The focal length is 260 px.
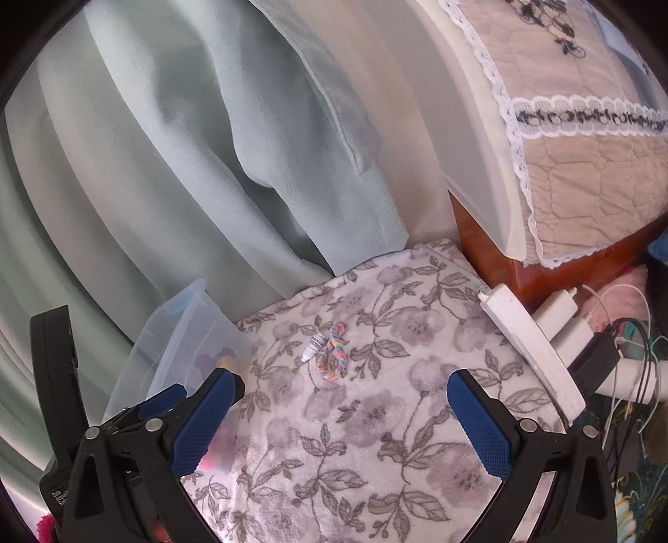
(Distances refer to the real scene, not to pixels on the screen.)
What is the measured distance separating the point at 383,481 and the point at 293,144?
0.345 meters

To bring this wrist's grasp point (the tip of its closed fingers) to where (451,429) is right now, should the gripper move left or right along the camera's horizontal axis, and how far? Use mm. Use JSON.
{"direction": "right", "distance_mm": 111}

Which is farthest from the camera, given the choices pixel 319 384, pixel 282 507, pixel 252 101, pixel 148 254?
pixel 148 254

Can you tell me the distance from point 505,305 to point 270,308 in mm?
415

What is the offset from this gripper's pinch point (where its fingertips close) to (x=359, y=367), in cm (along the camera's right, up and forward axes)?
(2.6, -5.7, 19.0)

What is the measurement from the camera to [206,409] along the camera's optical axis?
0.079 metres

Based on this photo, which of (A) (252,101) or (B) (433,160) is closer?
(A) (252,101)

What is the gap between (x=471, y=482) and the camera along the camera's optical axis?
16.1 cm

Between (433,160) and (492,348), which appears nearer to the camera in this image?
(492,348)

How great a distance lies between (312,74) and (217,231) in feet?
0.984

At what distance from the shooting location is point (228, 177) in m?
0.275

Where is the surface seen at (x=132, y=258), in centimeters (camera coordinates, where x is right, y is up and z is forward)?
(-40.2, 7.0, 38.0)

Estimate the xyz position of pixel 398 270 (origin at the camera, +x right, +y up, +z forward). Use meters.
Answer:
(0.101, 0.039, 0.414)

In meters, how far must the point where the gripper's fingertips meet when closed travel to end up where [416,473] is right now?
0.167

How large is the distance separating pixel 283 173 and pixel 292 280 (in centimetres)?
22.7

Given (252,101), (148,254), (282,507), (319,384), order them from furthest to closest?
(148,254), (319,384), (282,507), (252,101)

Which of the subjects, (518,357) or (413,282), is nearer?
(518,357)

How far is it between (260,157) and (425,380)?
0.293 m

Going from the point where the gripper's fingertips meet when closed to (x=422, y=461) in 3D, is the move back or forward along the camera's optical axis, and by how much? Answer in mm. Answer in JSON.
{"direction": "forward", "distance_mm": 71}

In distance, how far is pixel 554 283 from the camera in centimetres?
21.0

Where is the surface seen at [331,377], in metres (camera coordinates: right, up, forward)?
(-0.008, -0.109, 0.327)

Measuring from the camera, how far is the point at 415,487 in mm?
183

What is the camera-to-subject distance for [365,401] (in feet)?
0.923

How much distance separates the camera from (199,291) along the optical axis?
0.350 m

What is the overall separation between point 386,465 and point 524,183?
0.956ft

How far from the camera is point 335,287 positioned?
453 mm

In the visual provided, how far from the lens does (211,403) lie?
0.083 meters
